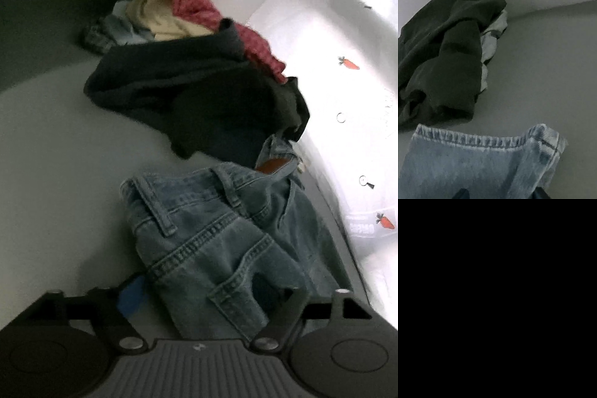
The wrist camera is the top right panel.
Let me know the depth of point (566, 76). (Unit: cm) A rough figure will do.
24 centimeters.
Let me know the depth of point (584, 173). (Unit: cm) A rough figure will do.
16 centimeters.
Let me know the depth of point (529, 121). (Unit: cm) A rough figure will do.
22 centimeters.
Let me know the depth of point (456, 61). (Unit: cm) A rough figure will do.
27 centimeters.
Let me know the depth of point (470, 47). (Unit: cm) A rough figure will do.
28 centimeters.
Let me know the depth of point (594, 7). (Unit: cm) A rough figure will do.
30 centimeters.
